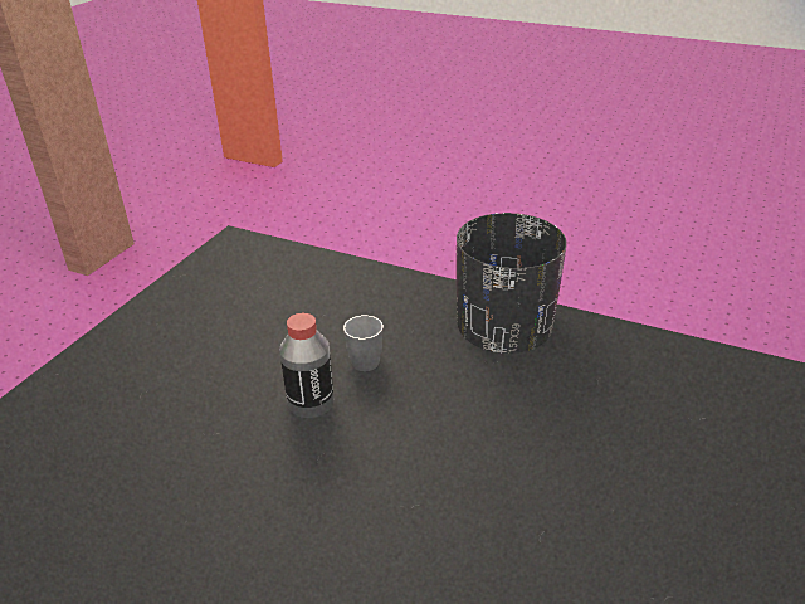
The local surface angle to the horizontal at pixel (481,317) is 87°.
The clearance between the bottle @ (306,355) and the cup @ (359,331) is 4 cm.
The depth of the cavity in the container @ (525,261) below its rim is 12 cm.
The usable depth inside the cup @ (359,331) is 5 cm.
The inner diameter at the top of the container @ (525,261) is 13 cm.
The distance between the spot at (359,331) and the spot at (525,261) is 24 cm.
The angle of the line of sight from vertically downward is 55°.
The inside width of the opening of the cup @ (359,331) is 4 cm.
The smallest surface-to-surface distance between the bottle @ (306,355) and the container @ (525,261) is 18 cm.
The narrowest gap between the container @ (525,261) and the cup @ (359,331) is 11 cm.
